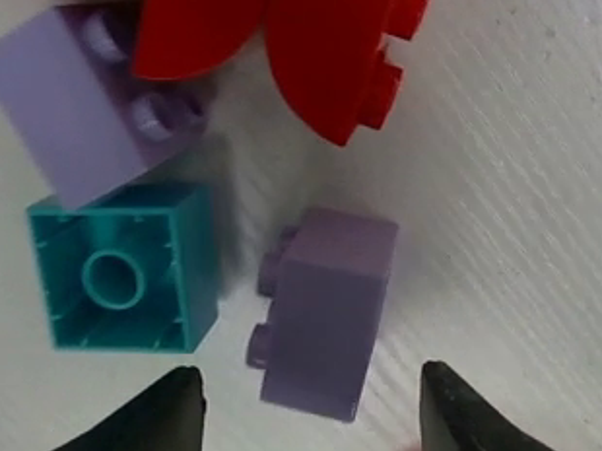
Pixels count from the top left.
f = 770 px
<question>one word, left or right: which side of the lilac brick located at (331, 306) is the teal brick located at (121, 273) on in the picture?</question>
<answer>left</answer>
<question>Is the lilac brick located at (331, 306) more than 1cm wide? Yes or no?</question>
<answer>yes</answer>
